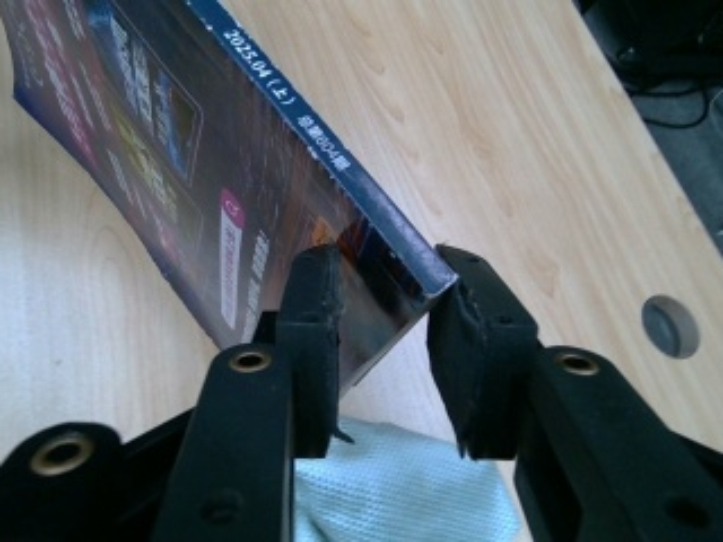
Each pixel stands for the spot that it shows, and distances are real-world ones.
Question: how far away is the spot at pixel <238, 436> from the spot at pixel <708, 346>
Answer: 42 cm.

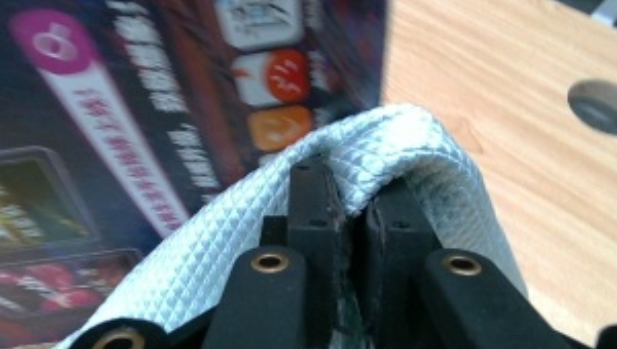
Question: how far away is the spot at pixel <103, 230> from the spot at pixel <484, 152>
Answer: 22 cm.

